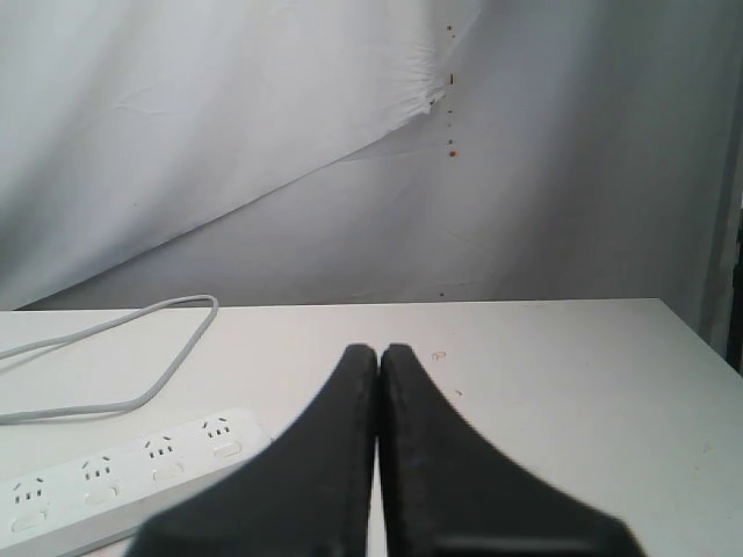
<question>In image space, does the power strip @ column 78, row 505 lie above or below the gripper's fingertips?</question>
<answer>The power strip @ column 78, row 505 appears below the gripper's fingertips in the photo.</answer>
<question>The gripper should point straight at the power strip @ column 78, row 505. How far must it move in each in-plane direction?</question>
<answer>Approximately 18.6 cm left and 20.8 cm down.</answer>
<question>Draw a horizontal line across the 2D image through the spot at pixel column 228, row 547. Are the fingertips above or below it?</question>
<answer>In the 2D image, the fingertips are above the spot at pixel column 228, row 547.</answer>
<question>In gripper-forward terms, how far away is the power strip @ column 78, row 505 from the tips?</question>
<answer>About 19.1 cm.</answer>
